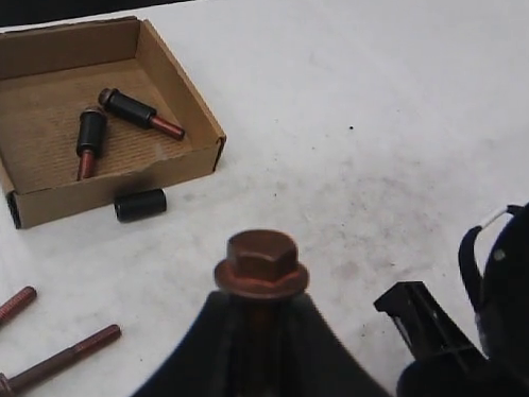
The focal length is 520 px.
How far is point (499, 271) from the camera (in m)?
0.200
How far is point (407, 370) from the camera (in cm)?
23.5
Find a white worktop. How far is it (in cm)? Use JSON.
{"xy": [391, 116], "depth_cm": 50.7}
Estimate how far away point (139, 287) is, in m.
0.341
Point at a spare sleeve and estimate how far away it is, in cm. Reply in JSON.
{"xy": [141, 206], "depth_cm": 36.6}
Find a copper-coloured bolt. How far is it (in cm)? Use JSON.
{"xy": [262, 266], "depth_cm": 10.7}
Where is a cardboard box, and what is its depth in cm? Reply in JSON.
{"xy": [73, 196], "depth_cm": 34.7}
